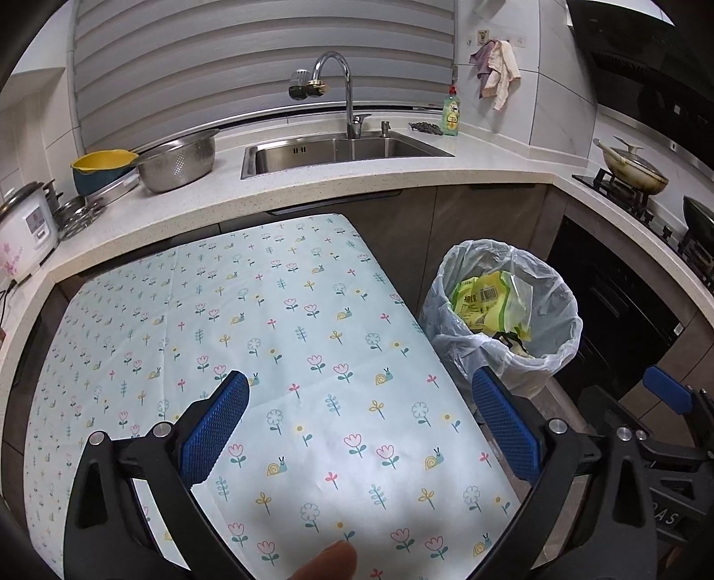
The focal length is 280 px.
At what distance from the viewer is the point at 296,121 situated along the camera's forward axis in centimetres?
89.8

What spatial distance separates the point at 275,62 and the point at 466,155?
0.768 metres

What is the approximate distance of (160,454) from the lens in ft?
0.171

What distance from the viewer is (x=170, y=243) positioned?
468mm

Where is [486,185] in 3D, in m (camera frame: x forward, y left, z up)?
(0.658, -0.353, 0.287)

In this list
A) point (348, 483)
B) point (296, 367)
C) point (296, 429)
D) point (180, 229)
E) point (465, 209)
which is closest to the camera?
point (348, 483)

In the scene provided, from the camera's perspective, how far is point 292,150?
88.1cm

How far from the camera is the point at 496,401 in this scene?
8.6 centimetres

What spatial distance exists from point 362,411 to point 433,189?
552mm

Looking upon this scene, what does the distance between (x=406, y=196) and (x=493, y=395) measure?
0.583m

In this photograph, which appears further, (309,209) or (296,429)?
(309,209)

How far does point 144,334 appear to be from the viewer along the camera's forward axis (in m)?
0.305

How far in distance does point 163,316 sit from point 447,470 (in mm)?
406

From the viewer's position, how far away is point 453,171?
1.934 feet

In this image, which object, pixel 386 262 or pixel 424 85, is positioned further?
pixel 424 85

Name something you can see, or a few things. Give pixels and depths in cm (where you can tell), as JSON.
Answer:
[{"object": "yellow bowl", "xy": [105, 163]}, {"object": "white counter", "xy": [357, 188], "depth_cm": 54.1}, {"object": "rice cooker", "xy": [25, 228]}, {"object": "flowered tablecloth", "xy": [268, 321], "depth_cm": 32.4}, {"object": "colander", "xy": [179, 159], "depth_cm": 52.0}, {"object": "steel sink", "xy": [339, 152], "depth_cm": 92.9}]

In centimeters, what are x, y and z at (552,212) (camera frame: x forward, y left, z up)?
(77.5, -69.3, 27.8)

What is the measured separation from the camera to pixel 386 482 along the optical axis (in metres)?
0.187
